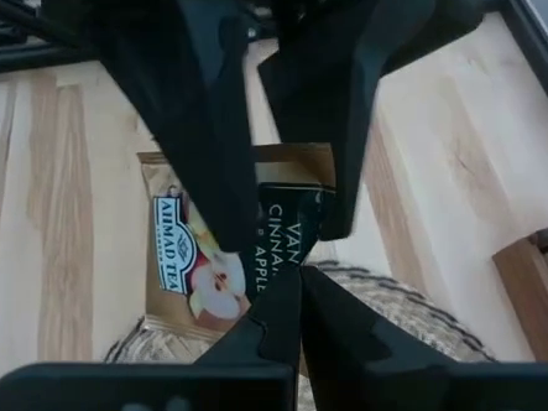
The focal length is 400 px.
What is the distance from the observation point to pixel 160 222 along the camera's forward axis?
133 mm

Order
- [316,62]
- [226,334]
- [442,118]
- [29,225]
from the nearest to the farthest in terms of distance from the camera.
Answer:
[226,334] < [316,62] < [29,225] < [442,118]

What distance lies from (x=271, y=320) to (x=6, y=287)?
14.16 inches

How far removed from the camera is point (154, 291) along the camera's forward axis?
0.14 m

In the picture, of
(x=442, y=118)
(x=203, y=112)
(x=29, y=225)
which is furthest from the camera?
(x=442, y=118)

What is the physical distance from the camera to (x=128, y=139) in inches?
16.15

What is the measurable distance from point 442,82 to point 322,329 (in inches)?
17.47

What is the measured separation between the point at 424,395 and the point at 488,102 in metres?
0.47

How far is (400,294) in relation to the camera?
34.6 centimetres

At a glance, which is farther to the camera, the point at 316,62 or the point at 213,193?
the point at 316,62

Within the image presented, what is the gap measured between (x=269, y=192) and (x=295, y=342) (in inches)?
2.15

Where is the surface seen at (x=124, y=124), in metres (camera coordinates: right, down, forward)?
(-0.158, -0.085, 0.418)

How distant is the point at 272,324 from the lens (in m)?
0.07

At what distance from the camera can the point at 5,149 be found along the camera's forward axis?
1.316 ft

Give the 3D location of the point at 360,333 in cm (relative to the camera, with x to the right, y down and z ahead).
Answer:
(1.5, 2.2, 6.8)

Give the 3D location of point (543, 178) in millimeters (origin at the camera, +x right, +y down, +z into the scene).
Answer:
(266, -26, 404)

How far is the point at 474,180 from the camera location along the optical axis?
0.40 m

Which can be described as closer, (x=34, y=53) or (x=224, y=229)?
(x=224, y=229)

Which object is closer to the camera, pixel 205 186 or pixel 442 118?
pixel 205 186

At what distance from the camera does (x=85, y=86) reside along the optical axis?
1.439ft

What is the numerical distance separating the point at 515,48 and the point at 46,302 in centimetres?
56.5

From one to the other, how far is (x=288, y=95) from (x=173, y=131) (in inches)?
2.13

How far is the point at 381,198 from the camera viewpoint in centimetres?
38.9
